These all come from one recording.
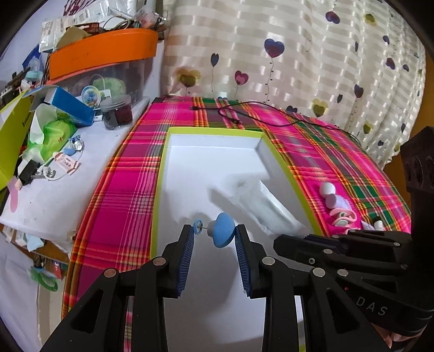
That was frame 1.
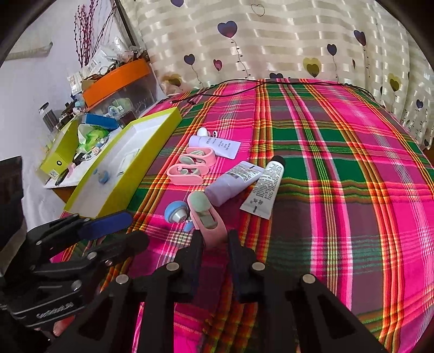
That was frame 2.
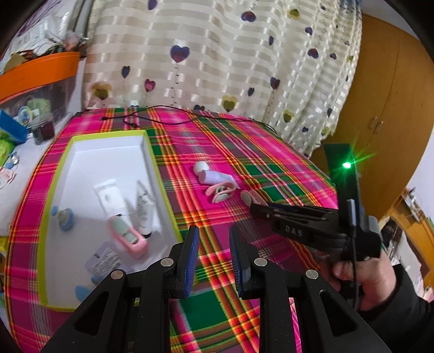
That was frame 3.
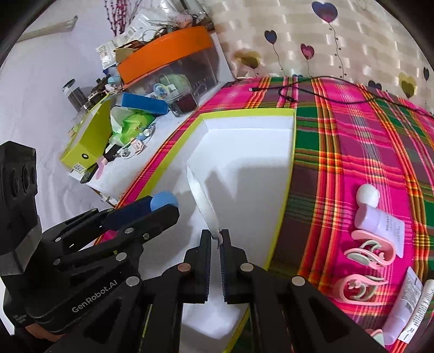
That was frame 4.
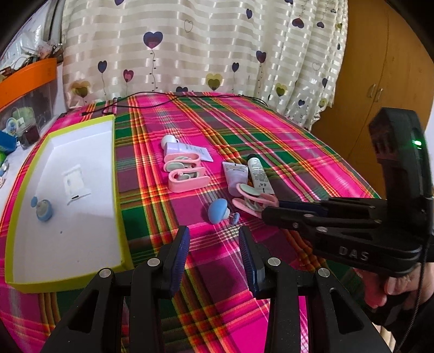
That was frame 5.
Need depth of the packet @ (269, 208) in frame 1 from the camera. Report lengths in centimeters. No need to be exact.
13 cm

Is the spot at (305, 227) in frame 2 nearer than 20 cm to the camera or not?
yes

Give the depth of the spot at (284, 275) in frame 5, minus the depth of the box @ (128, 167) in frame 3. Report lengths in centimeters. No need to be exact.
-18 cm

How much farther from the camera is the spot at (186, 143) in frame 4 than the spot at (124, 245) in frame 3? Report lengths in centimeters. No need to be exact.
10 cm

